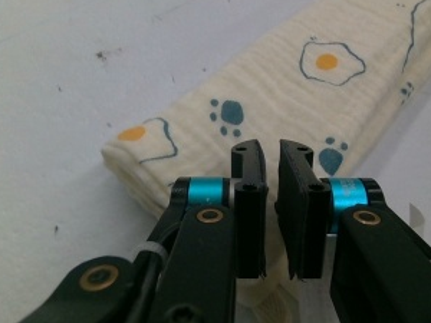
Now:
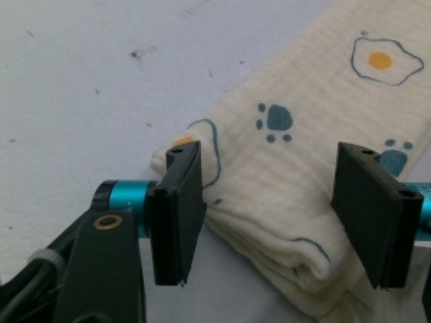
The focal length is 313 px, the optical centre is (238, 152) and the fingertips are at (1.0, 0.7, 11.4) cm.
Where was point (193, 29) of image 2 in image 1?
[160, 34]
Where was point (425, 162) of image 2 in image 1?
[364, 171]
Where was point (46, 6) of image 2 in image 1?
[14, 0]
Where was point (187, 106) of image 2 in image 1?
[148, 109]
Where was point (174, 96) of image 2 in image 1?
[136, 98]
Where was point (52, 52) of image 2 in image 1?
[16, 47]
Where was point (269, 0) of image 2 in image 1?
[236, 11]
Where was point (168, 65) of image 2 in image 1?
[133, 67]
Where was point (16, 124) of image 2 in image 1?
out of view
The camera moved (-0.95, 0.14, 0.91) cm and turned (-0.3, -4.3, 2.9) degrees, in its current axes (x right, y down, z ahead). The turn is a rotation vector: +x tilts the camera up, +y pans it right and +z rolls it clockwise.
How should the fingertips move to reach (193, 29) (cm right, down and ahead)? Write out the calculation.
Match in image 1: (160, 34)
Lens distortion: small
Corrected for the turn = (160, 34) rotated by (0.3, 4.3, -2.9) degrees = (179, 38)
Disparity in x = 179 - 193 = -14 px
Pixels from centre = 179 - 238 = -59 px
Depth = (focal length * move right - pixels from centre * move ahead) / disparity = (313 * (-0.95) - (-59) * 0.91) / (-14) = (-297.35 - (-53.69)) / (-14) = -243.66 / (-14) = 17.4 cm
Right of the camera = (x - centre x) * depth / focal length = (193 - 238) * 17.4 / 313 = -2.5 cm
Down from the camera = (y - centre y) * depth / focal length = (29 - 152) * 17.4 / 313 = -6.8 cm
From the fingertips = (right, down, depth) - fingertips = (-2.5, -6.8, 17.4) - (1.0, 0.7, 11.4) = (-3.5, -7.5, 6.0) cm
Between the fingers? no
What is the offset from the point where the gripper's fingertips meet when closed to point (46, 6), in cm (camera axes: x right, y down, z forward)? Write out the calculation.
Match in image 1: (14, 0)
Lens distortion: small
Corrected for the turn = (14, 0) rotated by (0.3, 4.3, -2.9) degrees = (40, 16)
Disparity in y = 16 - 6 = 10 px
Pixels from centre = 16 - 152 = -136 px
Depth = (focal length * move down - pixels from centre * move ahead) / disparity = (313 * 0.14 - (-136) * 0.91) / 10 = (43.82 - (-123.76)) / 10 = 167.58 / 10 = 16.8 cm
Right of the camera = (x - centre x) * depth / focal length = (46 - 238) * 16.8 / 313 = -10.3 cm
Down from the camera = (y - centre y) * depth / focal length = (6 - 152) * 16.8 / 313 = -7.8 cm
From the fingertips = (right, down, depth) - fingertips = (-10.3, -7.8, 16.8) - (1.0, 0.7, 11.4) = (-11.3, -8.5, 5.4) cm
Between the fingers? no
